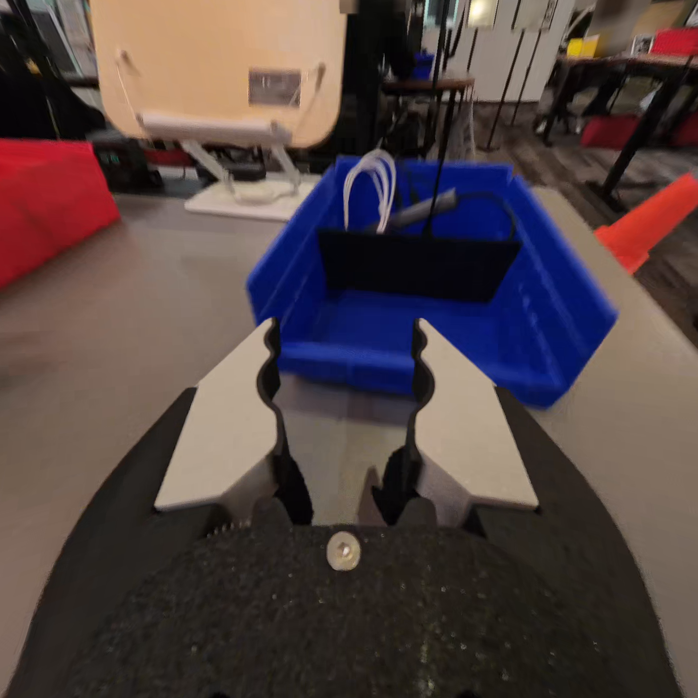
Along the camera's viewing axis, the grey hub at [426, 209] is 0.354 m out.
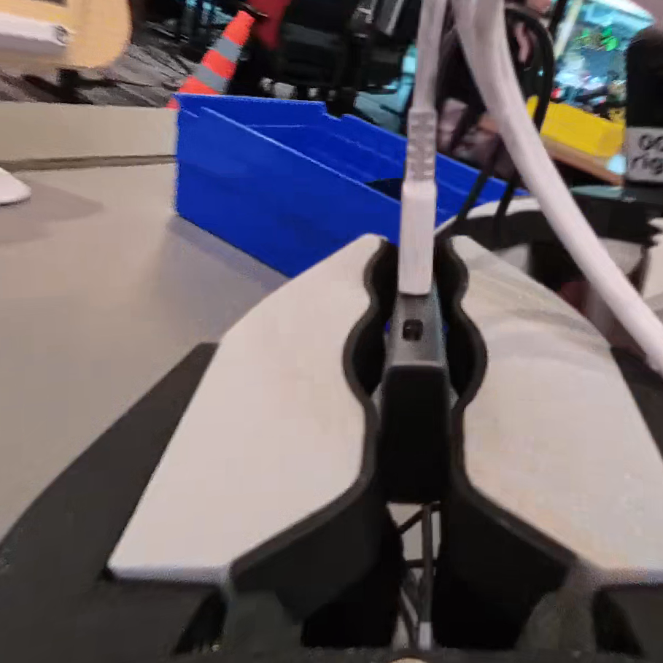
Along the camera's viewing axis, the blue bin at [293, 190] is 0.447 m out.
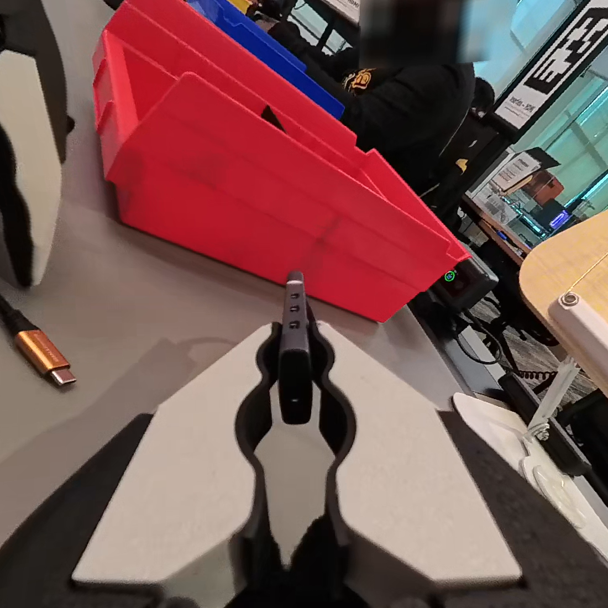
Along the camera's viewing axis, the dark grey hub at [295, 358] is 0.113 m out.
